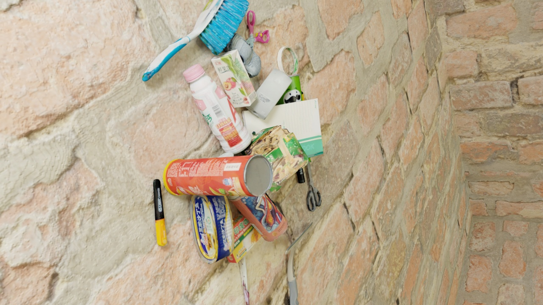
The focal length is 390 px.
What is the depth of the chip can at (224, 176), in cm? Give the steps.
Opposite edges: (163, 178), (273, 175)
Real size across the view ≈ 19.5 cm
Size in pixels = sqrt((273 - 163)^2 + (178 - 175)^2) = 110 px
Distance from the camera = focal length * real size / size in pixels = 390 * 19.5 / 110 = 69.1 cm
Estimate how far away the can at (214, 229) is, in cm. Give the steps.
Opposite edges: (207, 195), (214, 262)
Real size across the view ≈ 13.5 cm
Size in pixels = sqrt((214 - 207)^2 + (262 - 195)^2) = 67 px
Distance from the camera = focal length * real size / size in pixels = 390 * 13.5 / 67 = 78.6 cm
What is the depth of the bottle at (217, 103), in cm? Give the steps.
Opposite edges: (190, 66), (241, 151)
Real size across the view ≈ 20.5 cm
Size in pixels = sqrt((241 - 190)^2 + (151 - 66)^2) = 99 px
Distance from the camera = focal length * real size / size in pixels = 390 * 20.5 / 99 = 80.8 cm
